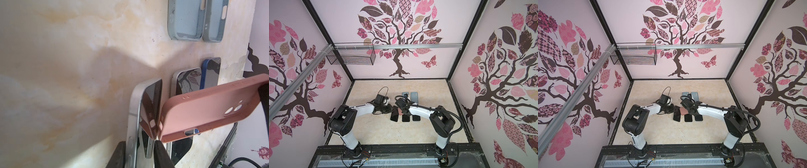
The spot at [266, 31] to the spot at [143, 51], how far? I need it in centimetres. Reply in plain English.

About 65.1 centimetres apart.

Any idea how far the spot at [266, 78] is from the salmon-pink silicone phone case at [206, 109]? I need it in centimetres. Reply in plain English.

Straight line: 8.0 centimetres.

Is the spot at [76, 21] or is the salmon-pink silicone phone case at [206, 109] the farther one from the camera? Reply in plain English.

The salmon-pink silicone phone case at [206, 109], I'd say.

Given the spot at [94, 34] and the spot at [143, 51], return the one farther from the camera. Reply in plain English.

The spot at [143, 51], it's more distant.

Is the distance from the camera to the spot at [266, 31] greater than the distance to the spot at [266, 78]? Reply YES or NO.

YES

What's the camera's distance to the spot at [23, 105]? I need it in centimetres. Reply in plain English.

6.9 centimetres or so.

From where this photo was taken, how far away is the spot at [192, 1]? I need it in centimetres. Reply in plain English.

15.2 centimetres, roughly.

